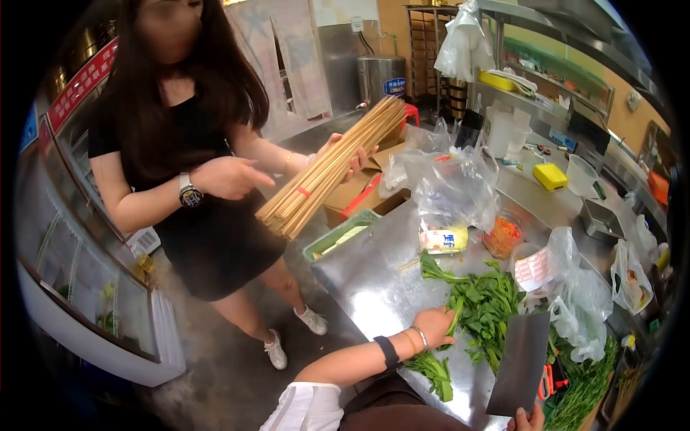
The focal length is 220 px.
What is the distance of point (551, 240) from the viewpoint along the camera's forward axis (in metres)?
0.38

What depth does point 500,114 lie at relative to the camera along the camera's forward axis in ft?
1.86

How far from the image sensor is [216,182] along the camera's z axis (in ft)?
1.10

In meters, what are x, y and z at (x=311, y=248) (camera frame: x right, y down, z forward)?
(-0.166, 0.131, 0.949)

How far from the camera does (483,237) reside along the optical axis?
0.62 metres

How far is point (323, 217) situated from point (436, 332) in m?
1.30

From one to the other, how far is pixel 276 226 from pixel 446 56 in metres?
0.64

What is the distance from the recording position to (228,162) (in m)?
0.33

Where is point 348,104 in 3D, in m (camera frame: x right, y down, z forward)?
(-0.019, -1.673, 2.933)

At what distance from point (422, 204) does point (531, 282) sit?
0.41m

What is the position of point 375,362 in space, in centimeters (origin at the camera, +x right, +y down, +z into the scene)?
(4.7, 25.9, 33.0)

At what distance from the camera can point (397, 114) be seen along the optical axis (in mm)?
456

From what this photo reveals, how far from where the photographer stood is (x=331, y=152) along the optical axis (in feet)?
1.25

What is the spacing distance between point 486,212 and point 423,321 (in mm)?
347

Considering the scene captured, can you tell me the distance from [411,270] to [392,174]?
0.88 meters

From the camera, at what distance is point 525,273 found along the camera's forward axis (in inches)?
18.41

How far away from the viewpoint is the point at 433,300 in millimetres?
517

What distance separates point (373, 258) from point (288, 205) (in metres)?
0.35
